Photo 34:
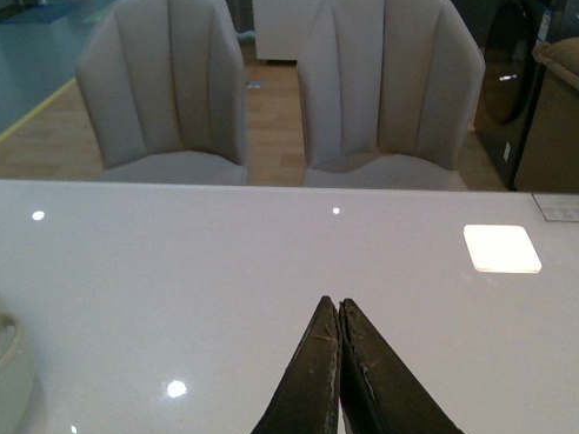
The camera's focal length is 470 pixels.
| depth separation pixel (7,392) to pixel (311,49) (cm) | 74.1 |
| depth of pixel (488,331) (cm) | 53.6 |
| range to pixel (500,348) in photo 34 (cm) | 51.6 |
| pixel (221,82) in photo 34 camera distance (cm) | 120.1 |
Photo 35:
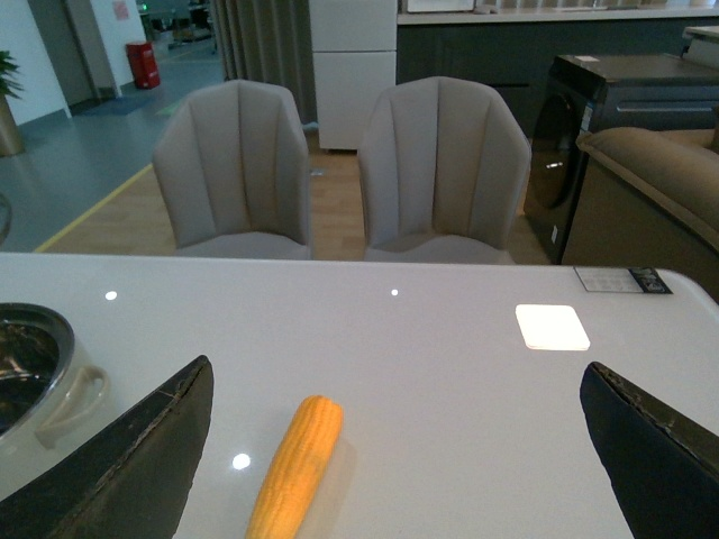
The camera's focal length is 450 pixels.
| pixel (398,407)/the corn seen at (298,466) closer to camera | corn seen at (298,466) |
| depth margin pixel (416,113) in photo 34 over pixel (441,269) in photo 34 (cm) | 58.9 |
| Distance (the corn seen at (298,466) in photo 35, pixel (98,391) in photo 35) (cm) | 19.2 |
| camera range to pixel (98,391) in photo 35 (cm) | 39.6 |
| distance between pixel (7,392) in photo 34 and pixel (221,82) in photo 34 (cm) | 94.8 |
